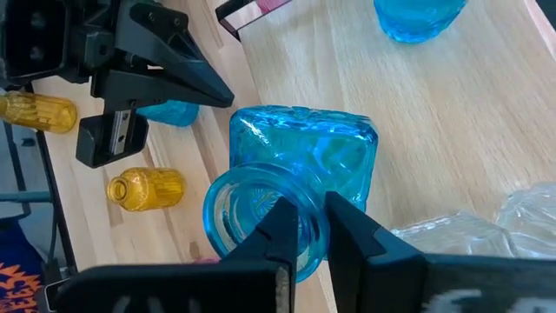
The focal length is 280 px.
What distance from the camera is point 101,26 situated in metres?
0.17

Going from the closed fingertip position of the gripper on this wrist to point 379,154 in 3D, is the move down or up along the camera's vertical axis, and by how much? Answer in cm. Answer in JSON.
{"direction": "up", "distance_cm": 2.0}

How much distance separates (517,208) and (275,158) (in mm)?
167

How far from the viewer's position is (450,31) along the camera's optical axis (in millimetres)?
195

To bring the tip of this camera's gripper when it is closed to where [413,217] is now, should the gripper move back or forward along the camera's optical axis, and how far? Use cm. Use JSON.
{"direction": "forward", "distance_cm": 8.8}

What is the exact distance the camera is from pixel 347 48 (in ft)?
0.72

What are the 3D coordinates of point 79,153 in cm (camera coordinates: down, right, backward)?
(-0.2, -15.1, -20.7)

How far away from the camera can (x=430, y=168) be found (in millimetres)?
195

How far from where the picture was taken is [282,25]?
0.781ft

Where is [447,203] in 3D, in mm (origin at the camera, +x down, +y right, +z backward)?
(32, 112, -190)

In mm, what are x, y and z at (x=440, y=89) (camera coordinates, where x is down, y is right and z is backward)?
(-47, 110, -196)

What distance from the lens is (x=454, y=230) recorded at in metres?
0.18

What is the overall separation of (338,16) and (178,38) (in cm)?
12.3

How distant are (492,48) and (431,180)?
0.10m

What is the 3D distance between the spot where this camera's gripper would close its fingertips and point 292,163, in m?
0.02

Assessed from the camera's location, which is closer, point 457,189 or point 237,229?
point 237,229

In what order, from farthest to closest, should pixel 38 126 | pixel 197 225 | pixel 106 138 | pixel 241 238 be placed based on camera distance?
1. pixel 38 126
2. pixel 197 225
3. pixel 106 138
4. pixel 241 238

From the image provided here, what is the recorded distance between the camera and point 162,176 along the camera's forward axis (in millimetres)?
402

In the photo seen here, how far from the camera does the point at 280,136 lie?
11.4cm

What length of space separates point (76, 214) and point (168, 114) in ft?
0.99

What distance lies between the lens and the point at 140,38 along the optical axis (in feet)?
0.56

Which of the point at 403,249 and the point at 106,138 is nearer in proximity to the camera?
the point at 403,249

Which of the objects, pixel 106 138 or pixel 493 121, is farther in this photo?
pixel 106 138

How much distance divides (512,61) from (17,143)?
2.52 metres

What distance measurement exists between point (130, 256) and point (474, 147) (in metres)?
0.50

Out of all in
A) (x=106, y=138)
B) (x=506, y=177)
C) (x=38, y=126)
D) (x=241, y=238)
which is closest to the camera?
(x=241, y=238)

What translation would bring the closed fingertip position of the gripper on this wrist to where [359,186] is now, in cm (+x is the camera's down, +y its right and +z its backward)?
(-0.6, 2.0, -0.6)
